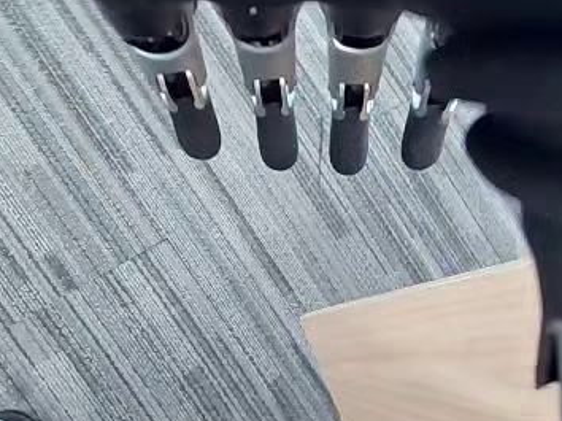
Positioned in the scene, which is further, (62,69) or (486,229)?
(486,229)

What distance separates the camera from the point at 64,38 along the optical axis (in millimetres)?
642

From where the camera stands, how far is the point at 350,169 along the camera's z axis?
0.612 feet

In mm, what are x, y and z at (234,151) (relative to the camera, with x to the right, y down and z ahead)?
(-60, -77, 671)

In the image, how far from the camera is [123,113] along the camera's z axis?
0.638 meters

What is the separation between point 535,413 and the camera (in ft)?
0.887

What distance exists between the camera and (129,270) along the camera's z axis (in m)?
0.584

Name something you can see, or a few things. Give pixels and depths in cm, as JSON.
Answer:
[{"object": "carpet", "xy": [2, 223], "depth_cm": 55.9}]

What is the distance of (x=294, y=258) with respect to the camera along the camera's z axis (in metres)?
0.656

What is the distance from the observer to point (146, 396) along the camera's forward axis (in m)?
0.549

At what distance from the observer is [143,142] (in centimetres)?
63.5

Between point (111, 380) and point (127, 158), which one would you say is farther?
point (127, 158)

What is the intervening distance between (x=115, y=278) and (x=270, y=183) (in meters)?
0.234

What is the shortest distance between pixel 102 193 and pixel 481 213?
0.580 metres

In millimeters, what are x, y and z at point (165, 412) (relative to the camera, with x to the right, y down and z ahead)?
(-130, 230, 550)

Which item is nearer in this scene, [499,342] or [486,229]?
[499,342]

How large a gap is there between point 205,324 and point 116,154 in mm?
232

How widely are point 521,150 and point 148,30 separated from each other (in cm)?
9.0
